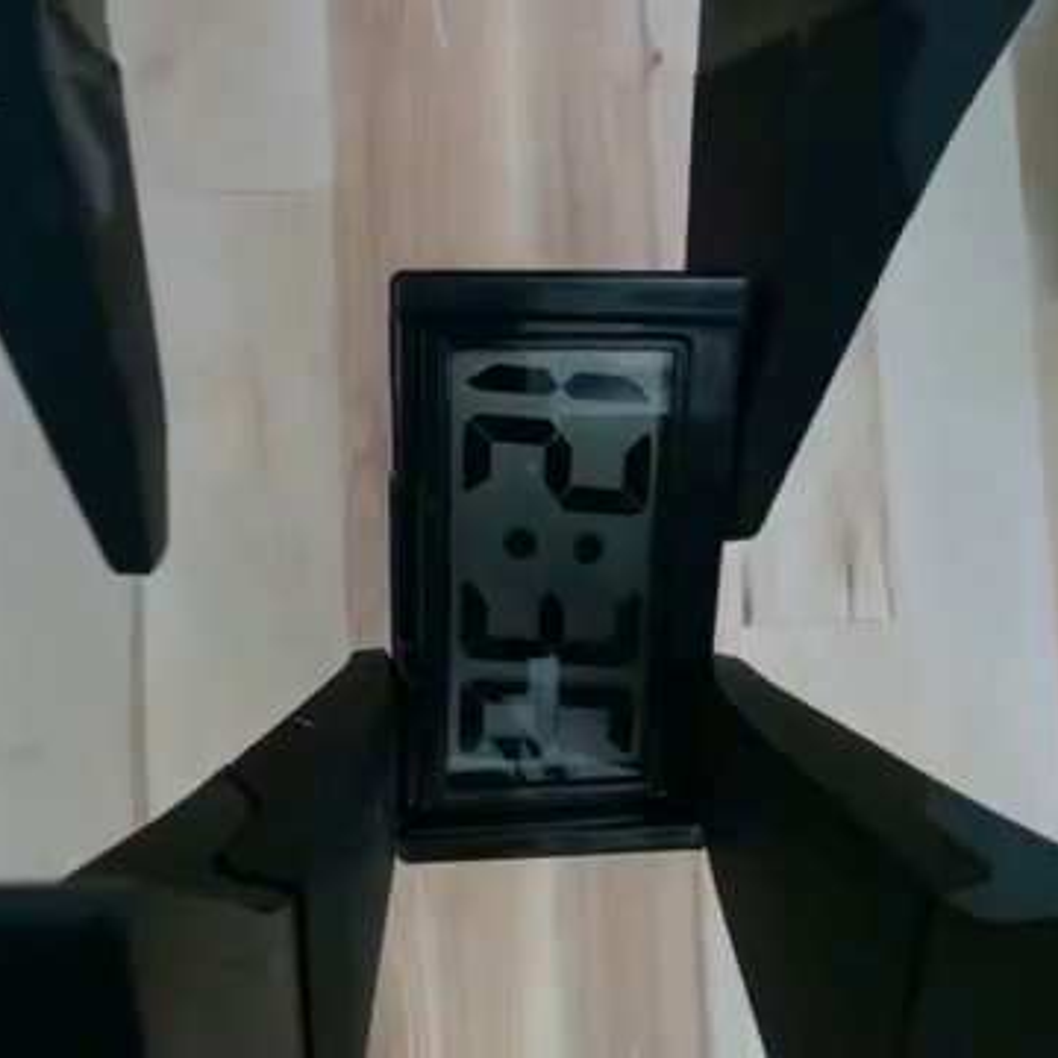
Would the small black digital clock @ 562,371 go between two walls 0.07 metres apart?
Yes.
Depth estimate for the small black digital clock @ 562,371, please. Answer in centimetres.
Roughly 9 centimetres from the viewpoint.
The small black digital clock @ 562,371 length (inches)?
Probably 2 inches.
